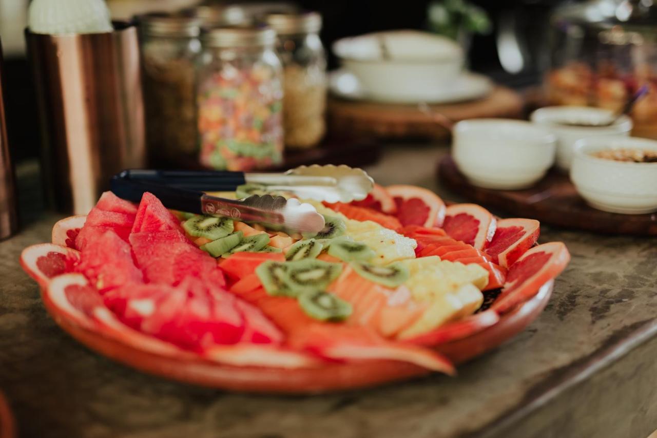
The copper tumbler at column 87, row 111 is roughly 10.5 cm across.
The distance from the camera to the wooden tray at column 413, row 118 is 135.4 cm.
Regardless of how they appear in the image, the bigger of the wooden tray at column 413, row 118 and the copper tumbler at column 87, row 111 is the wooden tray.
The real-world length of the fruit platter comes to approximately 39.4 cm.
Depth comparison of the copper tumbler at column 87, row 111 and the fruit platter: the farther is the copper tumbler.
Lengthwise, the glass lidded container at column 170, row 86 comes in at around 17.3 cm.
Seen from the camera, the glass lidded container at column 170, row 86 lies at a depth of 117.2 cm.
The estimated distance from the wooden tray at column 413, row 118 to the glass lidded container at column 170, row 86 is 34.6 cm.
